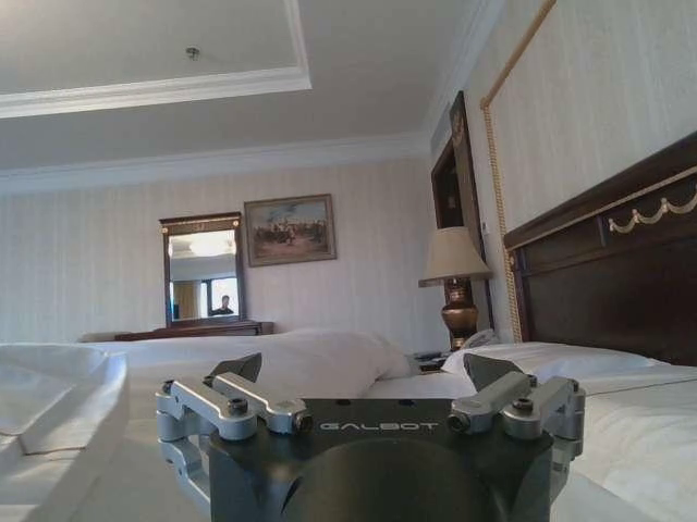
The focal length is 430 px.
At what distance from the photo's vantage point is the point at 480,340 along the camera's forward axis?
7.063ft

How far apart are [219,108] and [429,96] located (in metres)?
1.589

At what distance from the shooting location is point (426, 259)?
3779 millimetres

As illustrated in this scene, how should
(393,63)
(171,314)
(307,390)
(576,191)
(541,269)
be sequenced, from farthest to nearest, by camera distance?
(171,314)
(393,63)
(541,269)
(576,191)
(307,390)

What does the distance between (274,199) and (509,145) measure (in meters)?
2.288

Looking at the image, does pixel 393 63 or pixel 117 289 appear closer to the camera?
pixel 393 63

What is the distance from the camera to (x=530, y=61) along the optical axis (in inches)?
69.71

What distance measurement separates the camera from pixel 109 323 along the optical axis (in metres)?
3.761

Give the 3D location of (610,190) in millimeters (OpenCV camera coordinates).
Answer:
(772, -212, 1224)

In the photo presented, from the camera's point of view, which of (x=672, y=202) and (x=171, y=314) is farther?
(x=171, y=314)

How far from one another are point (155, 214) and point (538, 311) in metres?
3.328

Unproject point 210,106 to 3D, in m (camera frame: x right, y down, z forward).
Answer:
(-0.967, -1.157, 3.104)

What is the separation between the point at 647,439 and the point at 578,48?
1.339m

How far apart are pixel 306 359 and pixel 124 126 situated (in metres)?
3.017

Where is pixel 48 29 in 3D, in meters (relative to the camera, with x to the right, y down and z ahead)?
(-1.639, -1.306, 2.358)

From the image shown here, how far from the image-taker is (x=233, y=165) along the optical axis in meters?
3.916

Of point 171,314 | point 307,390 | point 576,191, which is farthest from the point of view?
point 171,314

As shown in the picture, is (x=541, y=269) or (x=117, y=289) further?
(x=117, y=289)

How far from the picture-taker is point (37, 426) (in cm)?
40.5

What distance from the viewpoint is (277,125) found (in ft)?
11.516

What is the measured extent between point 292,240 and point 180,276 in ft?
3.419

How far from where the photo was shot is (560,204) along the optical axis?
4.979 feet

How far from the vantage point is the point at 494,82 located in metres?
2.165
